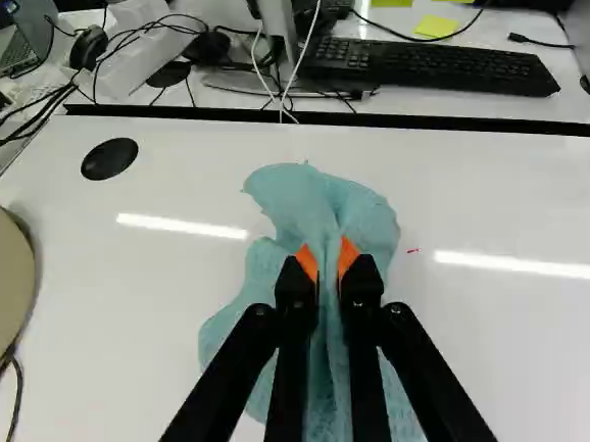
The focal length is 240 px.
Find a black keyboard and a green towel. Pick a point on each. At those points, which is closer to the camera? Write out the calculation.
Black keyboard: at (333, 58), depth ~ 43.6 cm
Green towel: at (312, 206), depth ~ 17.0 cm
Depths: 17.0 < 43.6
Answer: green towel
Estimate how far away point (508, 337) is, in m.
0.24
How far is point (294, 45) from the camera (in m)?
0.40
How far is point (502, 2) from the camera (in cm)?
55.5
